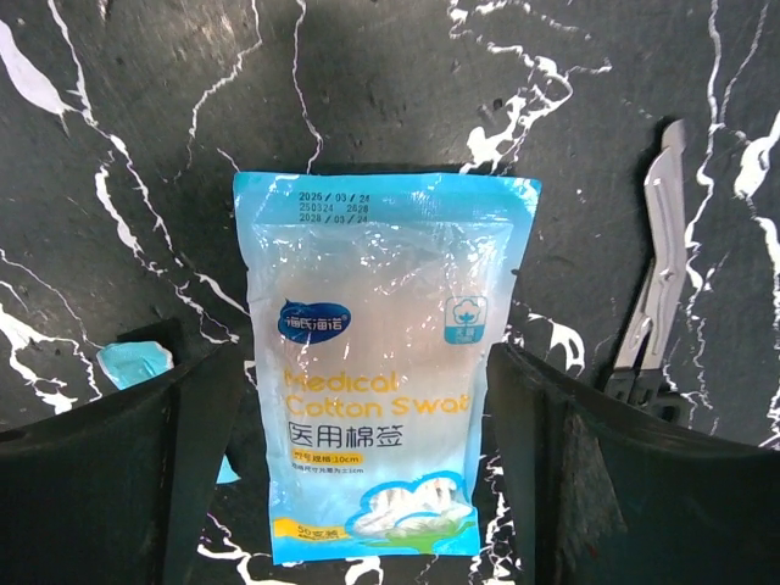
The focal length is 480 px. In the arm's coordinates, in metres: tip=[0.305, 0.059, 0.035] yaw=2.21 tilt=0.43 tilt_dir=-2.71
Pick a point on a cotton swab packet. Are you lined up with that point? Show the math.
Cotton swab packet: pixel (385, 366)
Spot straight below the gripper: (362, 334)
Error right in the image: about 0.007 m
Error up in the image: about -0.012 m
Image right, in the arm's axes = (cos(yaw), sin(yaw)) = (cos(2.21), sin(2.21)) = (-0.597, 0.803)
Image up, in the arm's axes = (-sin(yaw), cos(yaw)) = (-0.803, -0.597)
Move = error right * image right + error up * image up = 0.007 * (-0.597, 0.803) + (-0.012) * (-0.803, -0.597) = (0.005, 0.013) m
Goal = tip + move = (0.305, 0.059) + (0.005, 0.013) = (0.310, 0.072) m
Length of the move = sqrt(0.005^2 + 0.013^2) = 0.014 m
Lined up (within 0.02 m)? 0.014 < 0.02, so yes
